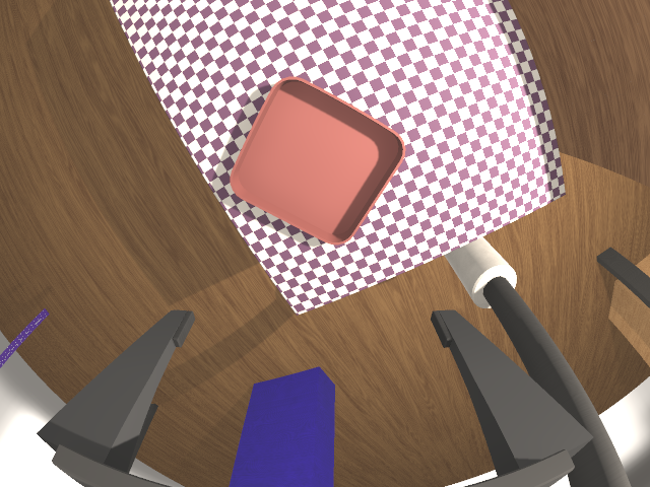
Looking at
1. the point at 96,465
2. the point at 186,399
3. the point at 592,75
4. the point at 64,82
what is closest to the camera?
the point at 96,465

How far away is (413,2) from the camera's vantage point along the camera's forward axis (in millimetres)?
272

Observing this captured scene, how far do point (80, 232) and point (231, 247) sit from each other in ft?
3.150

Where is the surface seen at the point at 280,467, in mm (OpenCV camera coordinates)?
(-203, 1029, 1056)

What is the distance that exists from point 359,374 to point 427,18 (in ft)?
5.520

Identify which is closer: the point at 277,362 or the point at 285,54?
the point at 285,54

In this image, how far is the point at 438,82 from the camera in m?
0.319

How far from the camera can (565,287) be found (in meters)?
1.291

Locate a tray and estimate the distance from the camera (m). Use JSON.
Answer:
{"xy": [316, 160], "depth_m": 0.371}

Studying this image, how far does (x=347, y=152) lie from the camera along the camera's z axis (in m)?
0.365

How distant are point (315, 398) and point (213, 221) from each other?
1.003m

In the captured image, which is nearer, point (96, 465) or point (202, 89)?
point (96, 465)

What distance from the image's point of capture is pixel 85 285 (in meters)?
1.400

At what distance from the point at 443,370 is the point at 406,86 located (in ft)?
5.587

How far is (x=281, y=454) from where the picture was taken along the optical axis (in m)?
1.123

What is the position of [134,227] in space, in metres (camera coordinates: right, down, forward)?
(-0.926, -0.077, 1.211)

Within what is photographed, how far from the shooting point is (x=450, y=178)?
14.80 inches

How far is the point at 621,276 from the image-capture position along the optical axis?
985 millimetres
